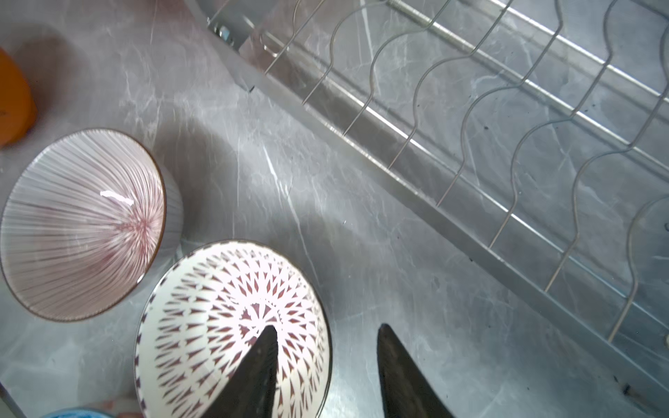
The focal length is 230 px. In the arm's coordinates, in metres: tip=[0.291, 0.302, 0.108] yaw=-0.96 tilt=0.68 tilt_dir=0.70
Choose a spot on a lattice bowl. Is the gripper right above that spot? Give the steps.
Lattice bowl: at (217, 308)
Going straight down, the gripper lands at: (337, 298)
Gap right in the picture ≈ -0.089 m
Gap up in the picture ≈ -0.006 m
Picture right, in the arm's axes = (cos(yaw), sin(yaw)) = (cos(-0.96), sin(-0.96)) = (0.574, -0.819)
Picture up, in the arm's axes = (-sin(yaw), cos(yaw)) = (0.819, 0.574)
Move = gap right × picture right + gap up × picture up = -0.089 × (0.574, -0.819) + (-0.006) × (0.819, 0.574) = (-0.056, 0.069) m
Target = tip + move = (0.291, 0.302) + (-0.056, 0.069) = (0.235, 0.371) m
Distance to move = √((-0.056)² + 0.069²) = 0.089 m
Lined up (within 0.02 m)? 0.089 ≥ 0.02, so no
